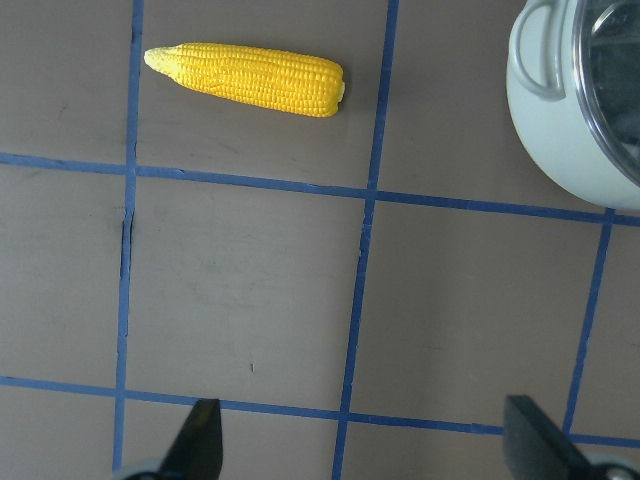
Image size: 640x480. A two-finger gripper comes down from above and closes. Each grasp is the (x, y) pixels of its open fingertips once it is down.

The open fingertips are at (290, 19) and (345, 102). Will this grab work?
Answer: No

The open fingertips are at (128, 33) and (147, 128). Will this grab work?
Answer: No

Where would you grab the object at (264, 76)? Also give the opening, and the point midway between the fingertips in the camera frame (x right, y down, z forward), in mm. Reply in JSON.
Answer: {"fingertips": [[240, 115], [251, 39]], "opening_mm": 70, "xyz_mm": [-74, -152, 434]}

